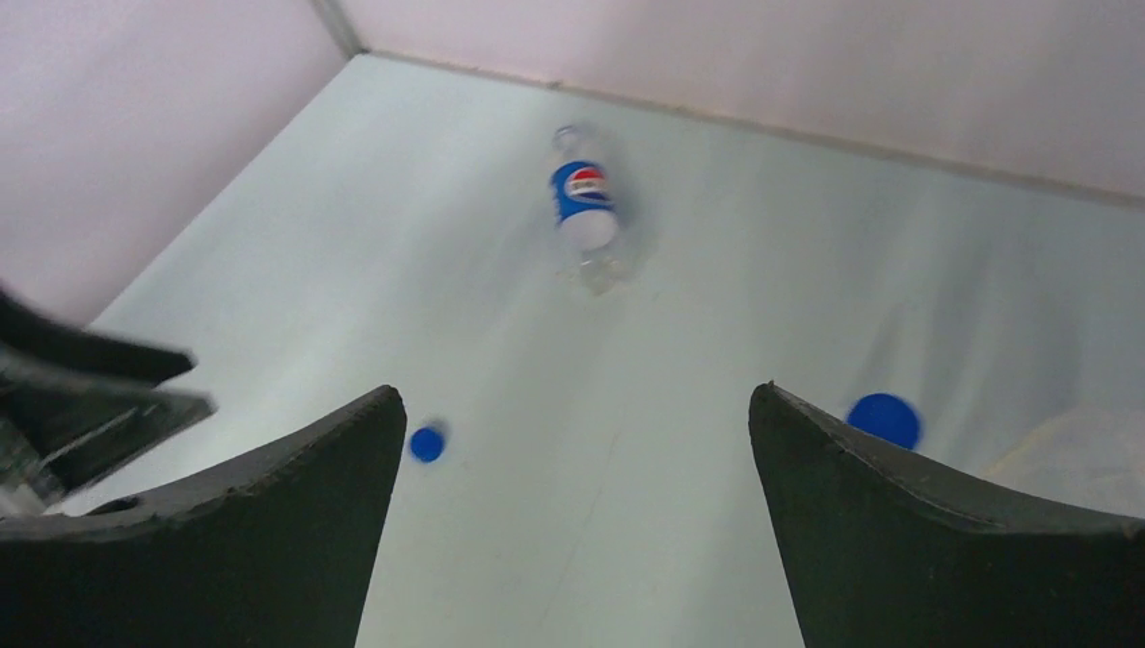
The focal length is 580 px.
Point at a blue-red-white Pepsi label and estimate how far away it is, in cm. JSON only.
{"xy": [578, 181], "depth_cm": 58.6}
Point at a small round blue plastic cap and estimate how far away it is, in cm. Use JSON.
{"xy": [885, 417], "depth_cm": 25.1}
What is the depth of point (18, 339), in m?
0.350
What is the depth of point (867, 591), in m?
0.087
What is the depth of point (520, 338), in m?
0.569
